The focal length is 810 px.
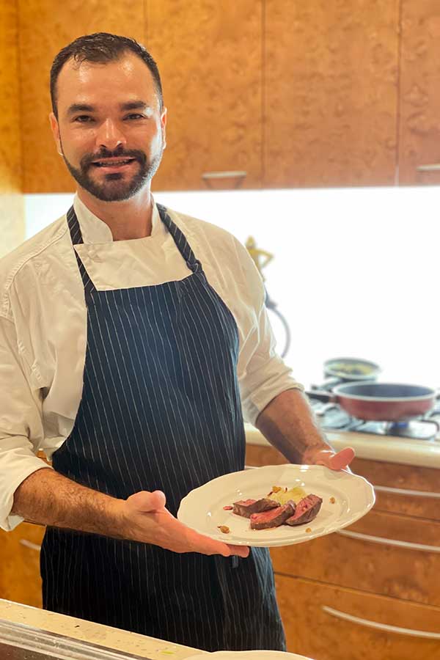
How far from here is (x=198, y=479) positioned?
1.51 meters

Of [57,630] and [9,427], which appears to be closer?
[57,630]

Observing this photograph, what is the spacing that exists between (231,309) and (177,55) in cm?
124

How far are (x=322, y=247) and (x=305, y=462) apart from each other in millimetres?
1442

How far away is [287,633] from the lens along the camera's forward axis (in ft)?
7.63

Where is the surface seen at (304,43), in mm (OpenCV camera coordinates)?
(247, -835, 2365)

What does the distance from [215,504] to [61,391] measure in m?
0.35

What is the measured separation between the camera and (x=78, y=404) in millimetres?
1471

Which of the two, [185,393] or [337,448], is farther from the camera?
[337,448]

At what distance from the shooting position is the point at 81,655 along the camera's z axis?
991 millimetres

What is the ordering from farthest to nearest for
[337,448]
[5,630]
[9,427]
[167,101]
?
[167,101] → [337,448] → [9,427] → [5,630]

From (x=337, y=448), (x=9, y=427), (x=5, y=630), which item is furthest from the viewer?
(x=337, y=448)

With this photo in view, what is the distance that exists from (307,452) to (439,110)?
1120 mm

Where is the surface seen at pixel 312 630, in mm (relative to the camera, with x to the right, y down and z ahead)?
(262, 848, 2289)

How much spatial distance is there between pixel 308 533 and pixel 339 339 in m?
1.75

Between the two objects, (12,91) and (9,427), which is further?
(12,91)

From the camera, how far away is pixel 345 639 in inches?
88.1

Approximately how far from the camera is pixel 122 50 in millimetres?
1491

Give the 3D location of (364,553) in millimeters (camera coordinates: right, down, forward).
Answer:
(392, 605, 2197)

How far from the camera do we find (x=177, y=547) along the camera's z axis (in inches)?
46.6

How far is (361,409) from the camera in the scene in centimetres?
223

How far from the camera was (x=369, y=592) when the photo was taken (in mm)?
2201

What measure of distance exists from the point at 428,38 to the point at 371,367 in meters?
1.00
